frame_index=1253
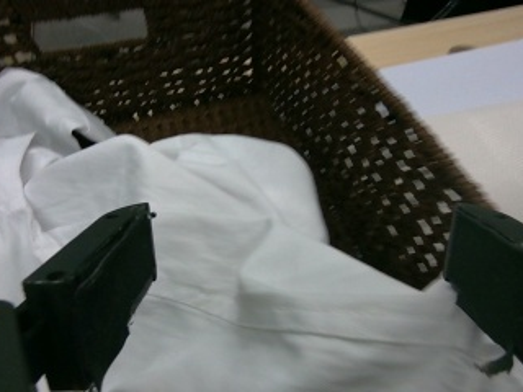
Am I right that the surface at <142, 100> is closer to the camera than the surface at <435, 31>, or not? yes
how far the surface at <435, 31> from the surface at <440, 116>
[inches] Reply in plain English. Taking depth into account, the surface at <435, 31> and the surface at <440, 116> are 6.2 inches apart.
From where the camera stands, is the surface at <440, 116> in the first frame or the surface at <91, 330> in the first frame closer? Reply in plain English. Comparing how far the surface at <440, 116> in the first frame and the surface at <91, 330> in the first frame are from the camera, the nearer is the surface at <91, 330> in the first frame.
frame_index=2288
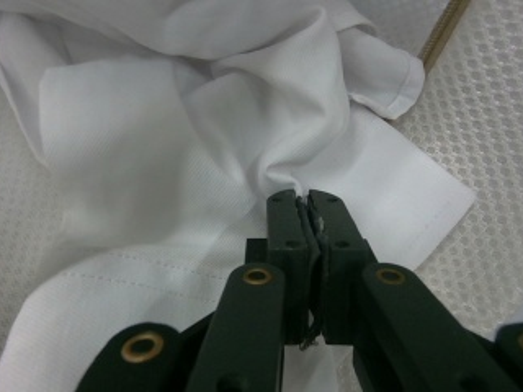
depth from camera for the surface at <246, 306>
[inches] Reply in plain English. The surface at <246, 306> lies at roughly 2.5 inches from the camera.
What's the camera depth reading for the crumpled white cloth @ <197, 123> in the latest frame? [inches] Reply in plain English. The crumpled white cloth @ <197, 123> in the latest frame is at a depth of 4.8 inches.
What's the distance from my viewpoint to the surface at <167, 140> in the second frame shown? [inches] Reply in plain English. By my estimate, the surface at <167, 140> in the second frame shown is 4.6 inches from the camera.
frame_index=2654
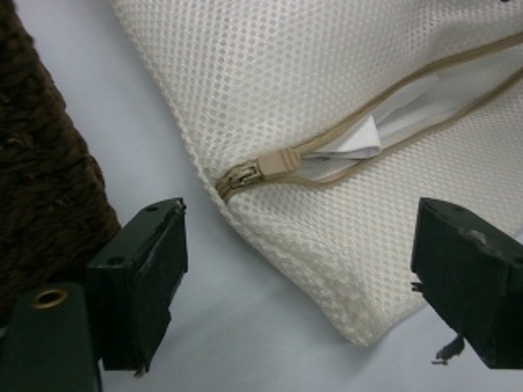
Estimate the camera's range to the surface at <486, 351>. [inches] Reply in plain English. The surface at <486, 351> sits 2.5 inches from the camera.
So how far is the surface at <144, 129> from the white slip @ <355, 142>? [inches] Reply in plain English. The straight-line distance between the surface at <144, 129> and the white slip @ <355, 142> is 4.0 inches.
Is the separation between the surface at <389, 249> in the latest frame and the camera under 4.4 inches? no
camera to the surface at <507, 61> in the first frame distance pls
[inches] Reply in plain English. The surface at <507, 61> in the first frame sits 14.6 inches from the camera.
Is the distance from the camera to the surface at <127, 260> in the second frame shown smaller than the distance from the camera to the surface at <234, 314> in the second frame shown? no
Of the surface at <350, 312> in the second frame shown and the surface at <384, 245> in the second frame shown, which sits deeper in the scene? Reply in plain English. Between the surface at <350, 312> in the second frame shown and the surface at <384, 245> in the second frame shown, the object deeper in the scene is the surface at <384, 245> in the second frame shown.
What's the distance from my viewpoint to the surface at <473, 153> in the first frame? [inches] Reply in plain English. The surface at <473, 153> in the first frame is at a depth of 11.6 inches.
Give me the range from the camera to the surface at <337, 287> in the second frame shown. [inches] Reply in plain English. The distance from the camera to the surface at <337, 287> in the second frame shown is 3.0 inches.
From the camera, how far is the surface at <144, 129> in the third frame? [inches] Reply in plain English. The distance from the camera to the surface at <144, 129> in the third frame is 7.0 inches.
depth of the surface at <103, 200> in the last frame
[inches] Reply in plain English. The distance between the camera and the surface at <103, 200> in the last frame comes out to 4.2 inches.
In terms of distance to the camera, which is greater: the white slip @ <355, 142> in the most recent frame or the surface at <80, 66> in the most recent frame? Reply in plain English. Measured from the camera, the farther of the white slip @ <355, 142> in the most recent frame and the surface at <80, 66> in the most recent frame is the surface at <80, 66> in the most recent frame.
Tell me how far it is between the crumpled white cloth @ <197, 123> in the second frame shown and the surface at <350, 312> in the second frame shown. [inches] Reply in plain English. Between the crumpled white cloth @ <197, 123> in the second frame shown and the surface at <350, 312> in the second frame shown, the distance is 3.2 inches.
